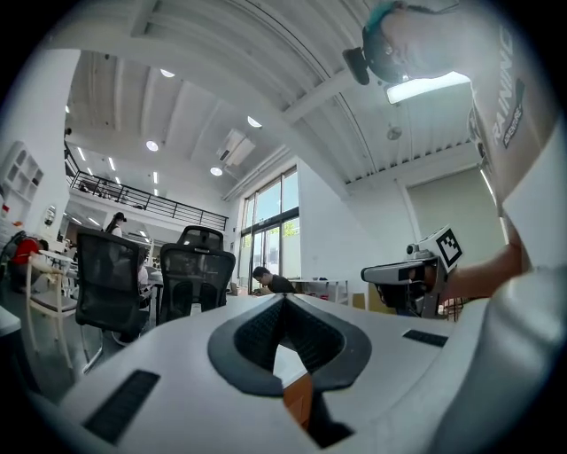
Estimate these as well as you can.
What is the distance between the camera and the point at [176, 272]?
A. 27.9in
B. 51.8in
A.
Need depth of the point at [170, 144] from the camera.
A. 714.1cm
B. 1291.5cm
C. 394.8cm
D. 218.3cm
C.
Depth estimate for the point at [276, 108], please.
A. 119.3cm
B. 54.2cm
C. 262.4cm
A.
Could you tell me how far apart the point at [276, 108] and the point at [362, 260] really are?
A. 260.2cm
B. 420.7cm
A.
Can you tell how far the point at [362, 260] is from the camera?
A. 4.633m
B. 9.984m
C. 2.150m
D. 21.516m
C.
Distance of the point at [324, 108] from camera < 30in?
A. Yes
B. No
B.
